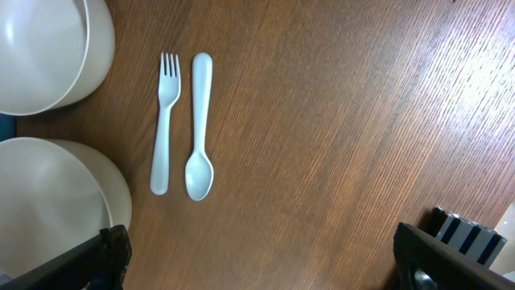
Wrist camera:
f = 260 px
### What's the distance from the claw tips to the fork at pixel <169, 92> in mm? A rough figure will do.
Looks like 236 mm.

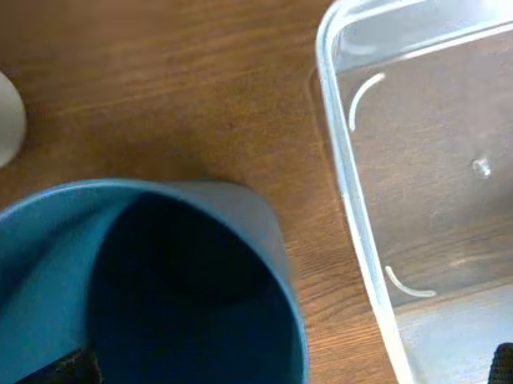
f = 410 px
### What's the distance from the claw tips to the container at pixel <512, 105> in mm? A rough figure will do.
Looks like 233 mm.

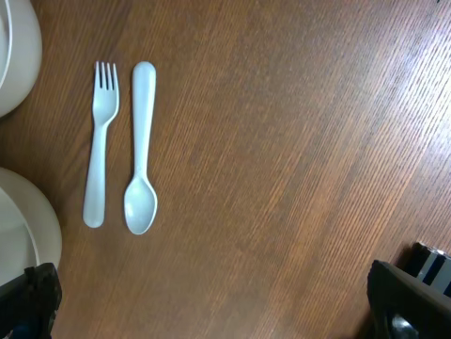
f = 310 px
### What's the distance from the claw tips to the fork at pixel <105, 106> in mm? A rough figure will do.
Looks like 236 mm.

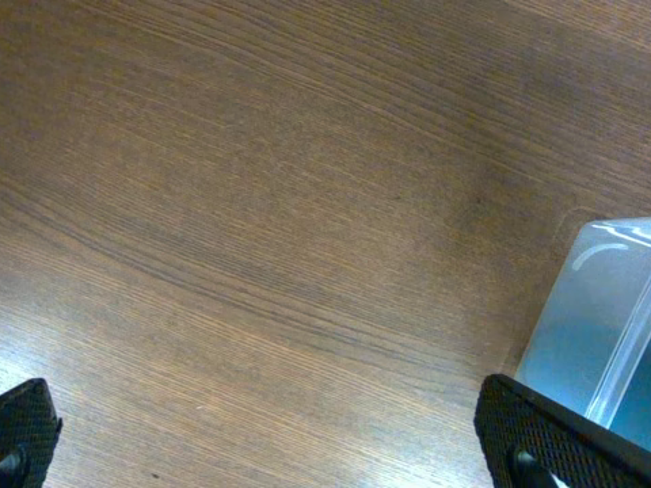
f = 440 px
### What's the distance from the claw tips to the container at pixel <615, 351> in mm? A rough figure will do.
Looks like 209 mm.

